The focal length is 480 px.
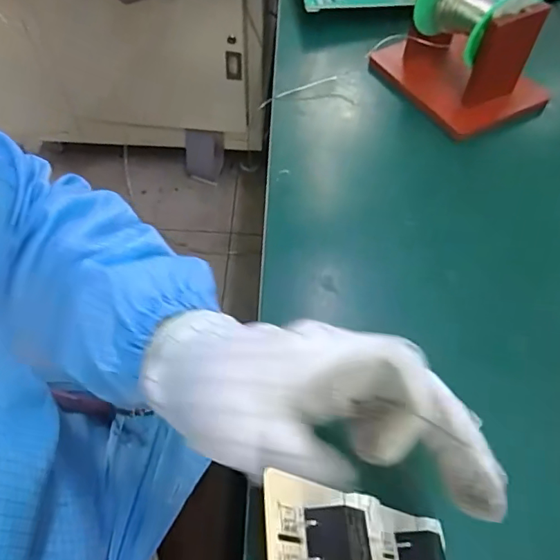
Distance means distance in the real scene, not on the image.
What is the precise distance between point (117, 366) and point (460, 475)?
0.170m

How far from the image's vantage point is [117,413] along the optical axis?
43.0 cm

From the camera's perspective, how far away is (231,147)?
1.313m

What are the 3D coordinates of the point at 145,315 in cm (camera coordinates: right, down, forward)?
(-7.2, 1.8, 25.0)

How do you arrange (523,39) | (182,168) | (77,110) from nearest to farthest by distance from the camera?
(523,39)
(77,110)
(182,168)

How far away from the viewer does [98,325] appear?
0.841 feet

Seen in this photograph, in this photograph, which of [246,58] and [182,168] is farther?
[182,168]

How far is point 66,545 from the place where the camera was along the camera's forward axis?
0.914 feet

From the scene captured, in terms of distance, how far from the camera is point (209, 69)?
110.0 centimetres

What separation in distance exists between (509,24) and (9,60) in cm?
116.5

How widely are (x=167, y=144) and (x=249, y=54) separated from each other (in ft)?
1.279

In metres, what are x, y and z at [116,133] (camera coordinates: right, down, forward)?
(-0.463, -0.415, 1.282)

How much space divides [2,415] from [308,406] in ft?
0.434

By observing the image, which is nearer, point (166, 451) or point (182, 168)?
point (166, 451)

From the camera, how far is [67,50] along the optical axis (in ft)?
3.553

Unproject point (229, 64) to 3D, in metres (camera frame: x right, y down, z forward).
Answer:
(-0.121, -0.501, 1.076)

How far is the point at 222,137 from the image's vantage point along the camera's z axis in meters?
1.281

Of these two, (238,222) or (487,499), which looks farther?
(238,222)

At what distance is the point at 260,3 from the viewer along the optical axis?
42.54 inches

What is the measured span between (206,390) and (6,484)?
3.54 inches

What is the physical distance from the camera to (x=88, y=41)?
106.2 cm

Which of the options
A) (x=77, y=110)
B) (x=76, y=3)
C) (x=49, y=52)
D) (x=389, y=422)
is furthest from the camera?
(x=77, y=110)

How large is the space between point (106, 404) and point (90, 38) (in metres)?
0.971
